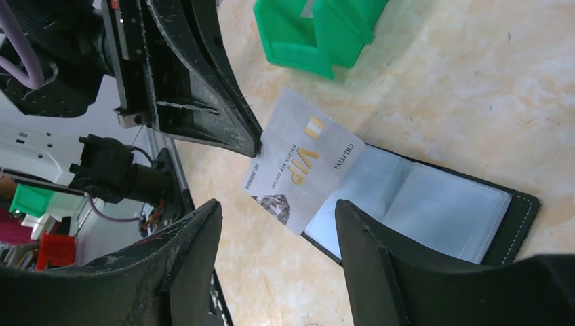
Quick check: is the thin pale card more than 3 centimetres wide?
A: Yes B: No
A: Yes
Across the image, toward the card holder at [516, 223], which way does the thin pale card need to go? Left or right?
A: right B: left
A: right
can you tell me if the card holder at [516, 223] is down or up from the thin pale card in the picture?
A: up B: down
B: down
